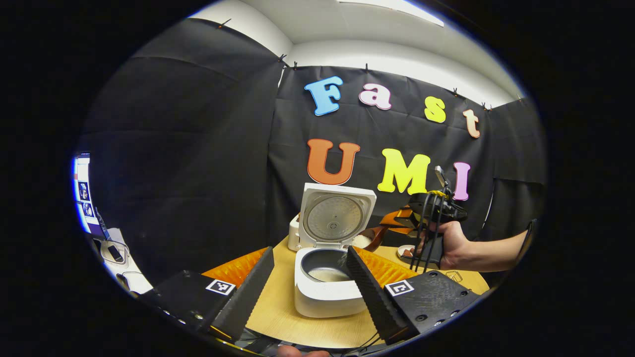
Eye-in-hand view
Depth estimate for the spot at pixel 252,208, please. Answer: Roughly 881 mm.
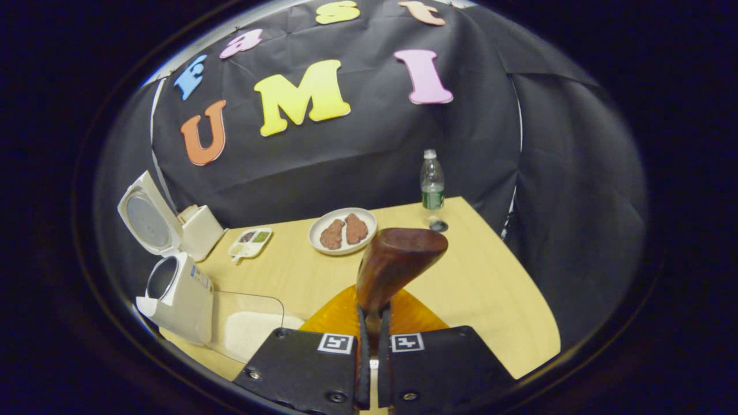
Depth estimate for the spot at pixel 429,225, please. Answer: Roughly 497 mm.
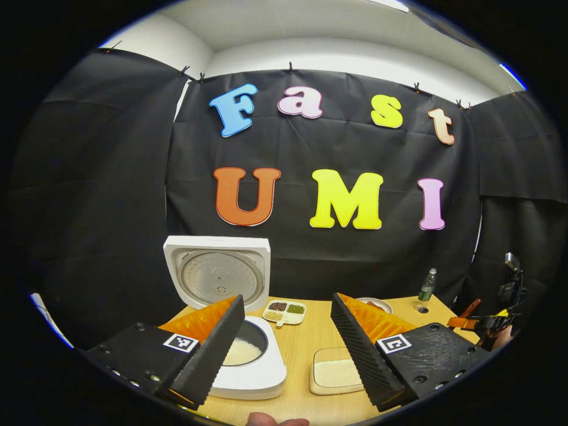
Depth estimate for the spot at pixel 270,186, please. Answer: Roughly 820 mm.
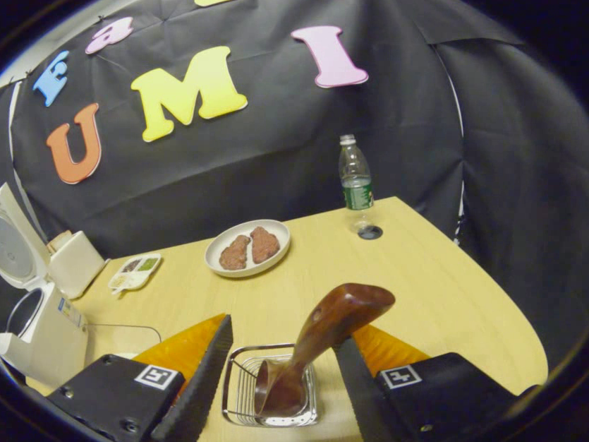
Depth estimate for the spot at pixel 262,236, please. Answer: Roughly 531 mm.
